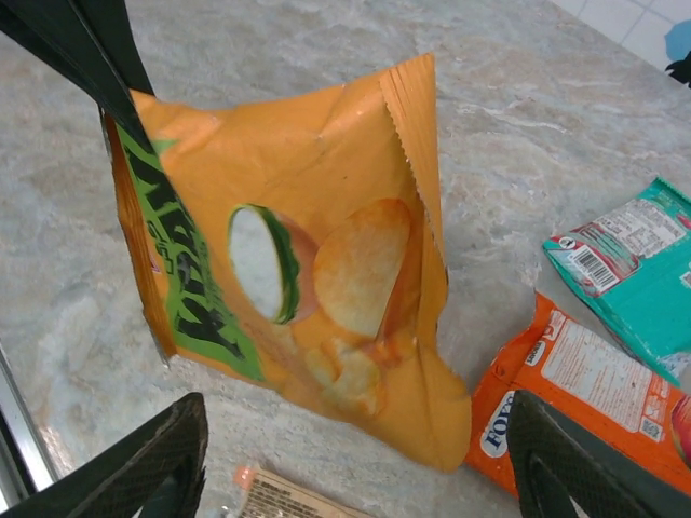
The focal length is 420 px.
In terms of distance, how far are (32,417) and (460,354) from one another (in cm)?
27.6

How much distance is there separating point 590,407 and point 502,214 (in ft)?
0.560

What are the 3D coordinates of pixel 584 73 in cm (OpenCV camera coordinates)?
(27.3, -21.6, 48.6)

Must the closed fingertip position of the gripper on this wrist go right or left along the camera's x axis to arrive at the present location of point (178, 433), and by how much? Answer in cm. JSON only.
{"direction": "left", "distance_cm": 3.4}

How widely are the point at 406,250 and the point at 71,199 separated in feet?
1.042

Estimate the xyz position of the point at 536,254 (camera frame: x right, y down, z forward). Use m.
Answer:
(0.155, -0.005, 0.350)

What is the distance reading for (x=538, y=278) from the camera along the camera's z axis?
0.338 meters

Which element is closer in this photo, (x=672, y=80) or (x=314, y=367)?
(x=314, y=367)

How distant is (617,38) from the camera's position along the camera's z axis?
1.794ft

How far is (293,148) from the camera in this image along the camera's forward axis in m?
0.114

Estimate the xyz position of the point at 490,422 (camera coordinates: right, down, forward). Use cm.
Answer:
(8.7, 10.1, 26.0)

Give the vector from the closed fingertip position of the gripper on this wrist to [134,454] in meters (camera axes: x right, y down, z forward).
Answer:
(-0.036, -0.004, -0.029)

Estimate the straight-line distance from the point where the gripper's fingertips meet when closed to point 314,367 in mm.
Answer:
56

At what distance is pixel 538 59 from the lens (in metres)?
0.490

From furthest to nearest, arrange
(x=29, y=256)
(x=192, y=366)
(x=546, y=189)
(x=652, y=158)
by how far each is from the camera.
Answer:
1. (x=652, y=158)
2. (x=546, y=189)
3. (x=29, y=256)
4. (x=192, y=366)

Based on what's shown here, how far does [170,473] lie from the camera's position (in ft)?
0.252

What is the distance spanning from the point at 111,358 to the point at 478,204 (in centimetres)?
30.7

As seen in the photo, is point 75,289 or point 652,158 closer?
point 75,289

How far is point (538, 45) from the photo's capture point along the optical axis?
1.662ft

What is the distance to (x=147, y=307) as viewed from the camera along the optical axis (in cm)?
22.2

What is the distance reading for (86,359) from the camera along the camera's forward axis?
0.893ft

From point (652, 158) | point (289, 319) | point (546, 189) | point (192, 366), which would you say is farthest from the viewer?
point (652, 158)

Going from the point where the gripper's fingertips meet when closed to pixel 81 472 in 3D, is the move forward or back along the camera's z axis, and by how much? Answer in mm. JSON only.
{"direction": "back", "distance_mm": 34}

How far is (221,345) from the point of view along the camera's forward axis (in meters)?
0.212

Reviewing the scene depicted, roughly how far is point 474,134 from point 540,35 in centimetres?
21.9

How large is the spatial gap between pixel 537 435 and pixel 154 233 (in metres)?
0.173

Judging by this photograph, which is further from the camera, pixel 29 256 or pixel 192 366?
pixel 29 256
